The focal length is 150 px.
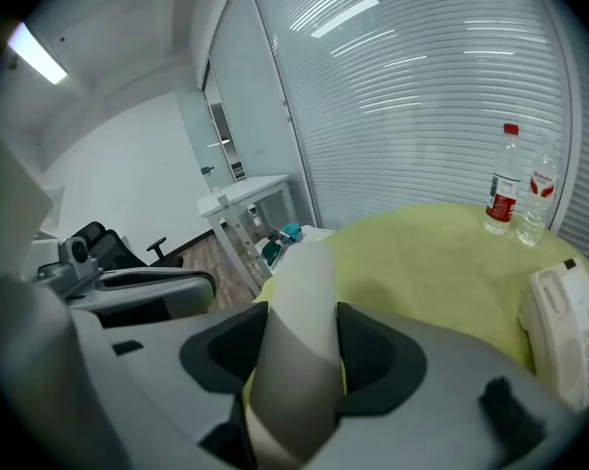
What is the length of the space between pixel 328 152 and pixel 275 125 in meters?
0.43

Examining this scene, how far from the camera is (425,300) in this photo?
163 mm

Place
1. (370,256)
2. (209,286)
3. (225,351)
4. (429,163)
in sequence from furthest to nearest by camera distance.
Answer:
(429,163) > (370,256) > (209,286) > (225,351)

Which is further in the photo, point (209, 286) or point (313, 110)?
point (313, 110)

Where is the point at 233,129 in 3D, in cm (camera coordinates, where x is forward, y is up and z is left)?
(136.4, 113.3, 66.4)

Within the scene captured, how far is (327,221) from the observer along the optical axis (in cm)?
101.3

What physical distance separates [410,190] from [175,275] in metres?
0.68

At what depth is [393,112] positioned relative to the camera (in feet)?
1.20

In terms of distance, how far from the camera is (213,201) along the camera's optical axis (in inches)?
38.01

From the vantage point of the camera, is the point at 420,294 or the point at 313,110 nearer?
the point at 420,294

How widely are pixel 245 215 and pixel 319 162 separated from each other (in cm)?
215.3

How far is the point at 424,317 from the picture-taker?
0.15 m

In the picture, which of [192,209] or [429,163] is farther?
[192,209]

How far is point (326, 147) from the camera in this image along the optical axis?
0.68 metres

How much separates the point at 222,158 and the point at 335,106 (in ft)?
7.55

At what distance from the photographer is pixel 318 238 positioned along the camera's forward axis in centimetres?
73.1

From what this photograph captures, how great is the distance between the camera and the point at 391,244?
0.28 meters

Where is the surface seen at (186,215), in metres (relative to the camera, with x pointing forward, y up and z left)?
(2.263, 0.319, 1.835)

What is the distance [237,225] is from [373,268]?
0.38m

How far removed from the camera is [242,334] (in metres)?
0.07

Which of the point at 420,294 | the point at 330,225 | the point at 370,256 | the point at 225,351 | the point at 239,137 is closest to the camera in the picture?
the point at 225,351

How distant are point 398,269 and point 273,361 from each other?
0.24m

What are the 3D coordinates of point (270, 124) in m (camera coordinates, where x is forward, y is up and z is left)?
(0.868, 0.741, 0.164)
